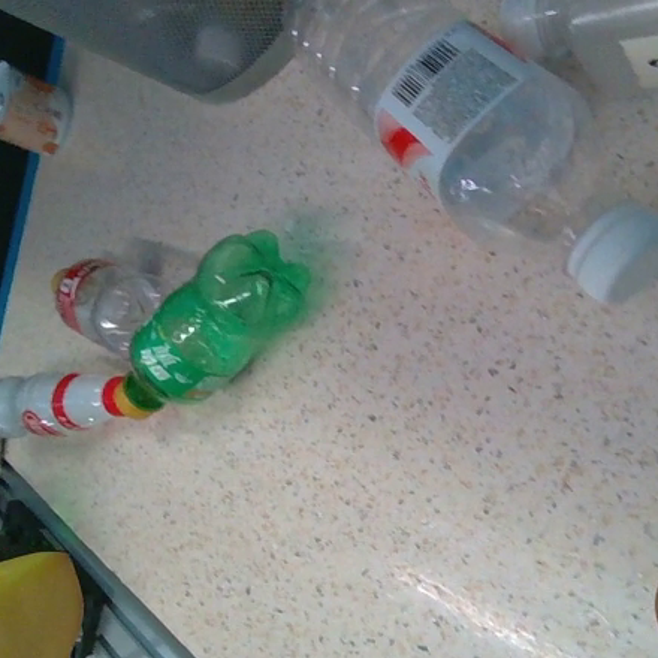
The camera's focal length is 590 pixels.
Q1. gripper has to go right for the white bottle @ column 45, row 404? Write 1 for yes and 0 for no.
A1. 0

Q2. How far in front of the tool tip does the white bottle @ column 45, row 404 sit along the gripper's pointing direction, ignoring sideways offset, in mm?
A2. 324

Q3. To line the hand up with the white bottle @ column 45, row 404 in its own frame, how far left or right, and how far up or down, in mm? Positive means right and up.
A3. -246, -156

